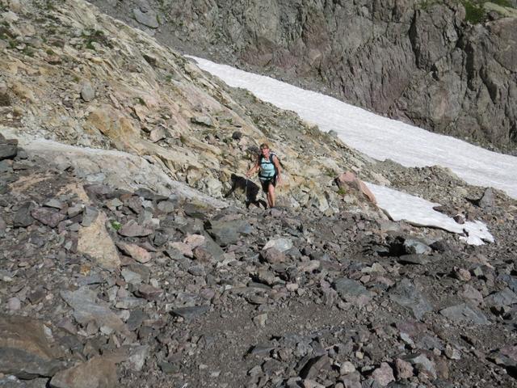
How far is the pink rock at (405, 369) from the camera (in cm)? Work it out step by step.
Endpoints: (399, 358), (399, 378)
Actual span ≈ 28.6 cm
Span in pixels = 378 - 358 = 20 px
Focal length ≈ 400 px
Depth = focal length * actual span / span in pixels = 400 * 28.6 / 20 = 572.0 cm
